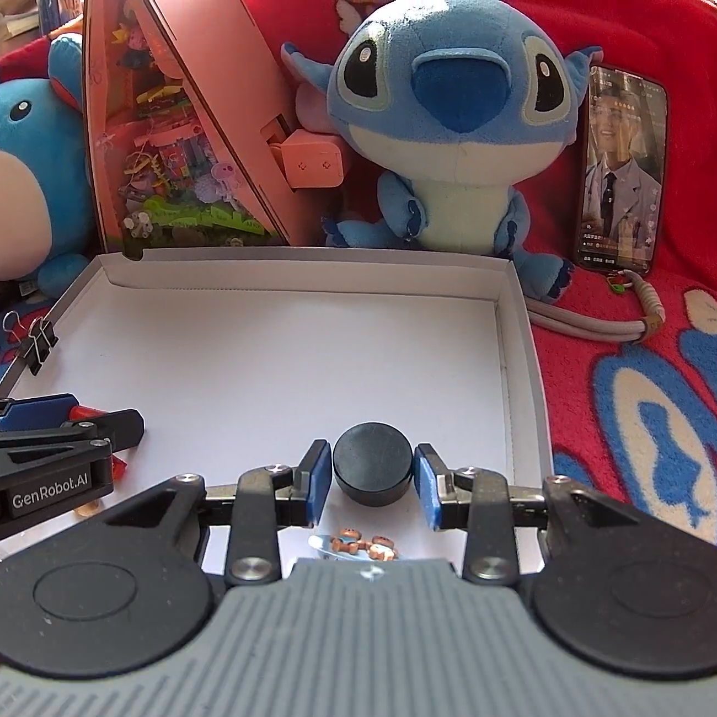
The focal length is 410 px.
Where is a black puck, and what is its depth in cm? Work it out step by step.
Pixel: (373, 469)
Opposite edges: (373, 422), (373, 507)
Size in the image = 507 - 422 = 85 px
Physical size ≈ 3.6 cm
Depth = focal length * physical size / size in the image = 410 * 3.6 / 85 = 17.4 cm
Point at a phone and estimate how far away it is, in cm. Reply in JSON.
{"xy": [621, 166], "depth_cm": 24.6}
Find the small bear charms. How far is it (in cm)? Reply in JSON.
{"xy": [366, 544], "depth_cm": 15.1}
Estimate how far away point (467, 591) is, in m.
0.051
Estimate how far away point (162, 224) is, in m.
0.261
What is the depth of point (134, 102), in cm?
20.3
